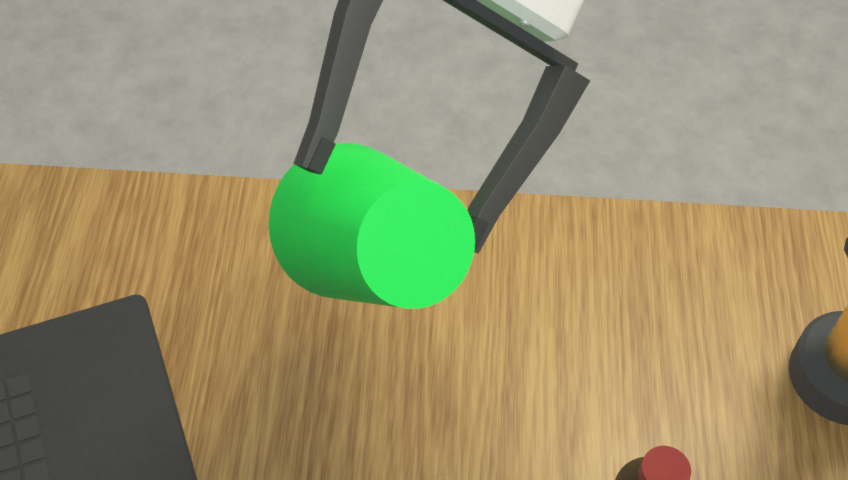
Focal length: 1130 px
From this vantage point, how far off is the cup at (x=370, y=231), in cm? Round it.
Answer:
Around 51 centimeters.
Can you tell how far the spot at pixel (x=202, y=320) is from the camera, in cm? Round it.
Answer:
Around 90 centimeters.
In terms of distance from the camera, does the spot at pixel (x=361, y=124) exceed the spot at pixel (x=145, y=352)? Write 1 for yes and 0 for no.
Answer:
1
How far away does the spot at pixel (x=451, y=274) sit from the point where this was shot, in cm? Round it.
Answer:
Around 53 centimeters.
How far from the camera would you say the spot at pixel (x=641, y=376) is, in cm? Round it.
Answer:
Around 88 centimeters.
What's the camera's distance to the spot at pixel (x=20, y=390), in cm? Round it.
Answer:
Around 85 centimeters.
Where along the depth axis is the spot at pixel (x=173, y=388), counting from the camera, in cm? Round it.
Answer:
Around 87 centimeters.
